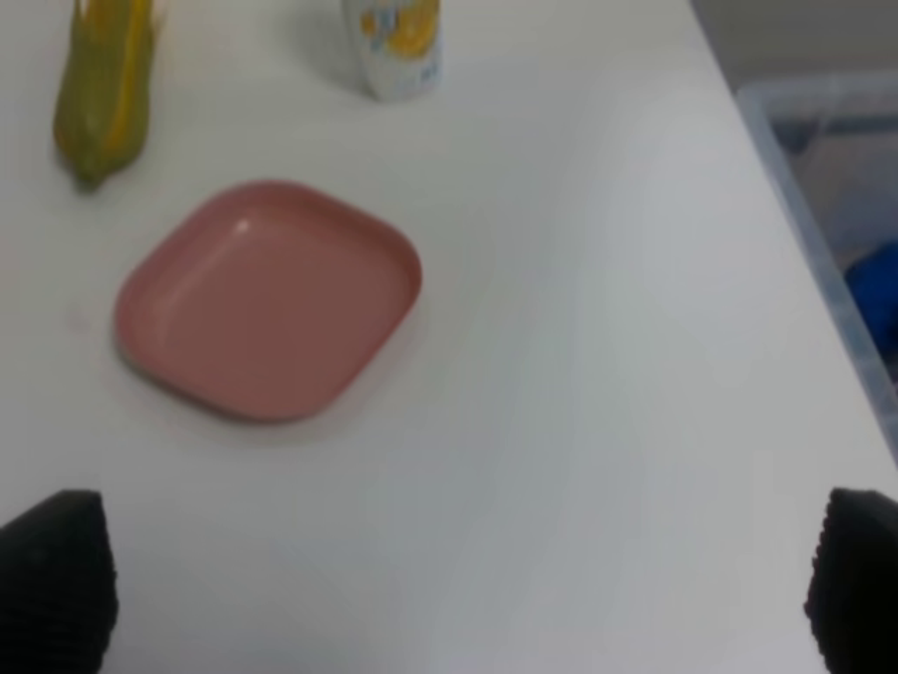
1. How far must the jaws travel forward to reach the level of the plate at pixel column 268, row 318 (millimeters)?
approximately 318 mm
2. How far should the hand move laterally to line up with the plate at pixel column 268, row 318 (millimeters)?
97 mm left
